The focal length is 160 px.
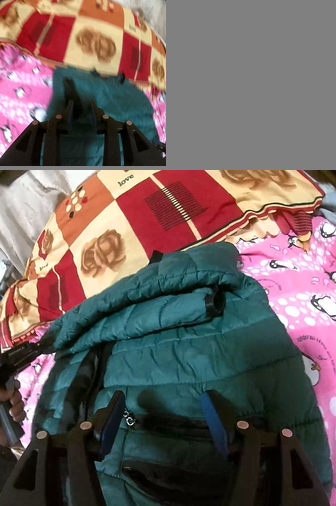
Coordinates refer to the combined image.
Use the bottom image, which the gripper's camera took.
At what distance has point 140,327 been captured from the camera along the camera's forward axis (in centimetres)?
17.6

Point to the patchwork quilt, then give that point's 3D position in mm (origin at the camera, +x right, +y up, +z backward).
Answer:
[133, 221], at (-89, 325, -349)

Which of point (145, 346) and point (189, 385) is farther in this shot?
point (145, 346)

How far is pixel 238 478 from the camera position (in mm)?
34

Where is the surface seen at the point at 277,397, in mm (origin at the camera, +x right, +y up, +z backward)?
(73, -37, -81)

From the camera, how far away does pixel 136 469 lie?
8.8cm

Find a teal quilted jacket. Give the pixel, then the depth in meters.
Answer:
[185, 351], 0.147 meters

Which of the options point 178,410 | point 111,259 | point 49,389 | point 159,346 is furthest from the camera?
point 111,259

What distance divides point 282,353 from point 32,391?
69.5 centimetres

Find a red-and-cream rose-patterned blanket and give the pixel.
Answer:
[159, 221]

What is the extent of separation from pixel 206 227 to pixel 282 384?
1.200 feet

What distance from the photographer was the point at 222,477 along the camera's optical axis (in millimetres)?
64

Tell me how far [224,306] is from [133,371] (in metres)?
0.119

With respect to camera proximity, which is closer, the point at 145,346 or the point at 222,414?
the point at 222,414

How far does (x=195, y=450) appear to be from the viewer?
0.084 metres

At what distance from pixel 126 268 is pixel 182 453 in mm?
443

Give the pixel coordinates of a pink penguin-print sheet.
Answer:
(327, 294)

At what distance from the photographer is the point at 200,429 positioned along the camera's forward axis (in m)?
0.093

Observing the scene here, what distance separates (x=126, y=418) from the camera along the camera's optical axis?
0.124 metres

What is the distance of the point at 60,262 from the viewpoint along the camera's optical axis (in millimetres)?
492

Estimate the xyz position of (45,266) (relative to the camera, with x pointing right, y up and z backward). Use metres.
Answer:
(-0.548, 0.346, -0.513)
